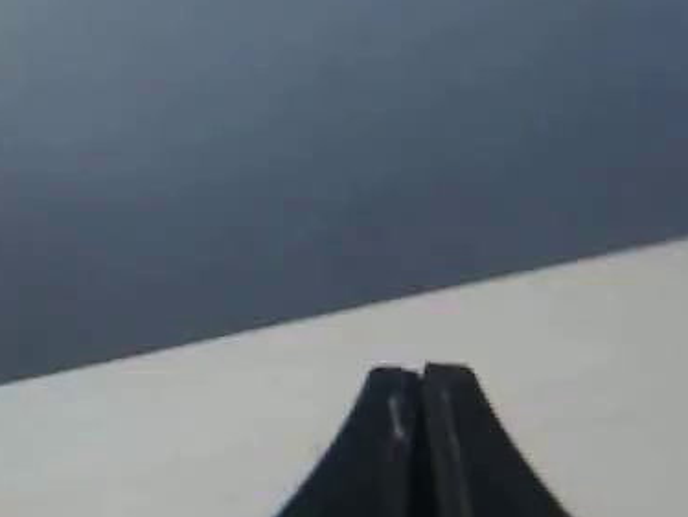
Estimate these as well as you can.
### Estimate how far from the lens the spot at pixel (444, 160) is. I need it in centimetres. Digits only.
82.0

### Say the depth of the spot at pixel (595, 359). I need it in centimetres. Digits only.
56.0

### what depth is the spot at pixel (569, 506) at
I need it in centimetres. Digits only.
44.9

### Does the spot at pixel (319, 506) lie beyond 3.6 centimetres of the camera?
yep

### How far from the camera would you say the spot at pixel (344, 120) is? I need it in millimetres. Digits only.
811

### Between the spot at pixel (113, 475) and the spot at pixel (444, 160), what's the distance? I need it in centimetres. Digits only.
40.1

